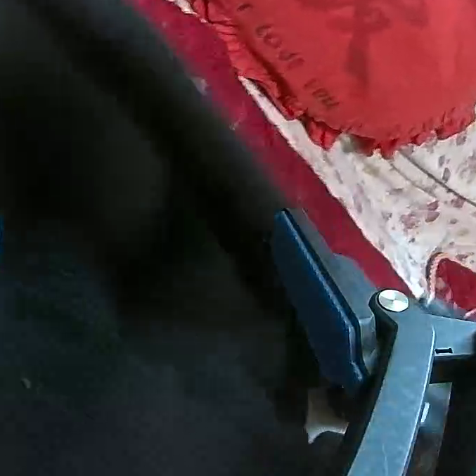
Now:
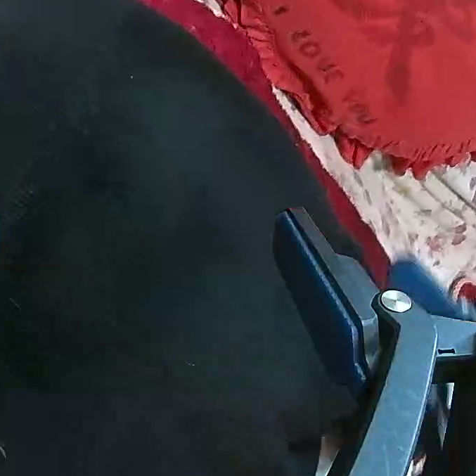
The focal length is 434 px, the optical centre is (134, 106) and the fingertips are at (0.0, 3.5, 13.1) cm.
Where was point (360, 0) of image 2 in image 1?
out of view
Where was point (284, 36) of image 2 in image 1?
[249, 30]
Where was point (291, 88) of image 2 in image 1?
[258, 77]
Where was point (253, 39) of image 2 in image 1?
[220, 33]
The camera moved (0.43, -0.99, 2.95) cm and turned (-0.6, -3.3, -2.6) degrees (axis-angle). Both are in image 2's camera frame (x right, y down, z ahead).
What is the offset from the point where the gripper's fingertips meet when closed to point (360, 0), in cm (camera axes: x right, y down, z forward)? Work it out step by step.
Same point in image 1: out of view, so can't triangulate
Estimated depth: about 27.8 cm
Right of the camera: about 16.4 cm
Down from the camera: about -7.7 cm
Offset = (right, down, depth) - fingertips = (16.4, -7.7, 27.8) - (0.0, 3.5, 13.1) = (16.4, -11.2, 14.7) cm
Between the fingers? no
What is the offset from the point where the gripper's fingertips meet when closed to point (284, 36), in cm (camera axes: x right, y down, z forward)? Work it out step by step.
Same point in image 1: (249, 30)
Lens distortion: small
Corrected for the turn = (249, 30) rotated by (0.6, 3.3, 2.6) degrees = (280, 30)
Disparity in y = 30 - 36 = -6 px, too small to triangulate
Estimated depth: about 32.3 cm
Right of the camera: about 11.7 cm
Down from the camera: about -5.4 cm
Offset = (right, down, depth) - fingertips = (11.7, -5.4, 32.3) - (0.0, 3.5, 13.1) = (11.7, -8.9, 19.2) cm
Between the fingers? no
